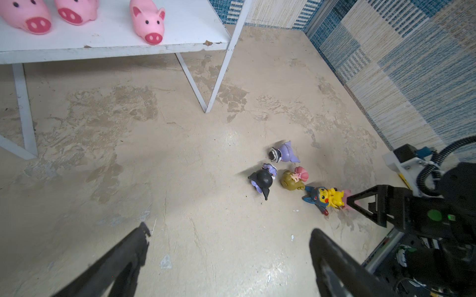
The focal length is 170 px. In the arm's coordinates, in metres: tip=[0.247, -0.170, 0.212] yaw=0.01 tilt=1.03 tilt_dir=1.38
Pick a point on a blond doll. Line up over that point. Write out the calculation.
Blond doll: at (293, 178)
Where the gripper would land: (185, 245)
Error right in the image: about 0.196 m
Error up in the image: about 0.108 m
Image right, in the arm's axes = (cos(yaw), sin(yaw)) = (cos(0.01), sin(0.01)) = (1.000, 0.010)
Image up, in the arm's axes = (-sin(yaw), cos(yaw)) = (-0.010, 1.000)
Move = error right * image right + error up * image up = 0.196 * (1.000, 0.010) + 0.108 * (-0.010, 1.000) = (0.195, 0.110) m
New position = tip + move = (0.247, -0.170) + (0.195, 0.110) = (0.442, -0.060) m
Distance to move = sqrt(0.195^2 + 0.110^2) = 0.224 m
Already lined up (within 0.02 m)? 0.224 >= 0.02, so no
